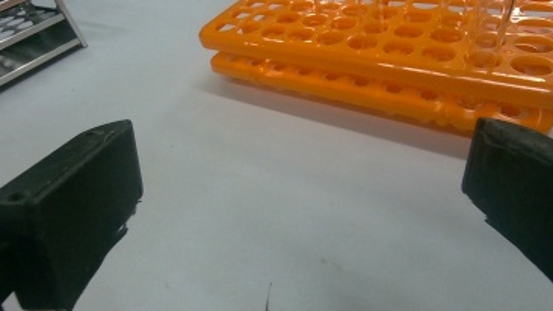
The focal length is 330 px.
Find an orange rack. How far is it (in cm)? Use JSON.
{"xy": [376, 55], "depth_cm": 19.6}
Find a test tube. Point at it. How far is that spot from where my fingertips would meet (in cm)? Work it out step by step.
Where the fingertips would meet: pixel (303, 151), depth ≈ 11.2 cm
Test tube: pixel (497, 21), depth ≈ 19.4 cm
Ahead = object depth - fingertip depth = 19.4 - 11.2 = 8.2 cm
Right of the fingertips ≈ 12.2 cm
Down from the fingertips ≈ -7.3 cm
Straight-line distance = sqrt(ahead^2 + right^2 + down^2) = sqrt(8.2^2 + 12.2^2 + (-7.3)^2) = 16.4 cm
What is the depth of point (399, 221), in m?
0.17
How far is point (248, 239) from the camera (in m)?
0.17
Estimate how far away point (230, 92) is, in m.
0.27
